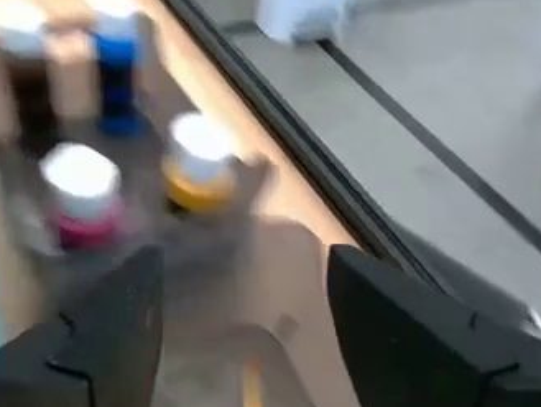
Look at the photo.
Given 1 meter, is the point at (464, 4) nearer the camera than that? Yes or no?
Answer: no
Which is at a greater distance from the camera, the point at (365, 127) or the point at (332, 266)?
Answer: the point at (365, 127)
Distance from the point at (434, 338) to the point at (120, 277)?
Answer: 0.05 meters
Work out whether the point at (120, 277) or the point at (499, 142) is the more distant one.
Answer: the point at (499, 142)
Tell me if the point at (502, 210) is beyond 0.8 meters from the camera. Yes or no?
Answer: yes
